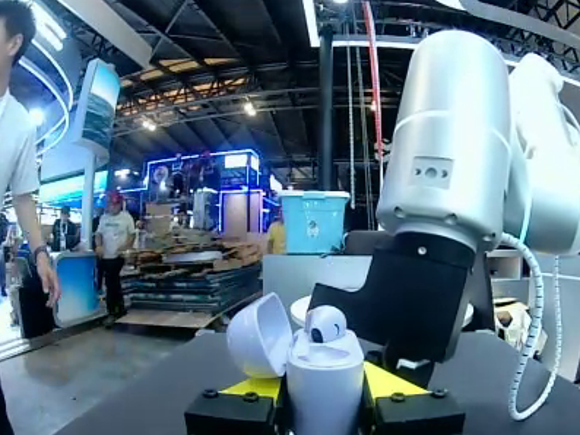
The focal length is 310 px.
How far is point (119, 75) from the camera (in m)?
2.90
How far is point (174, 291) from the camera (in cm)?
286.8
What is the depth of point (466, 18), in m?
2.62
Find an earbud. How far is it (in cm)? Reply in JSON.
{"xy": [325, 321], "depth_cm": 10.1}
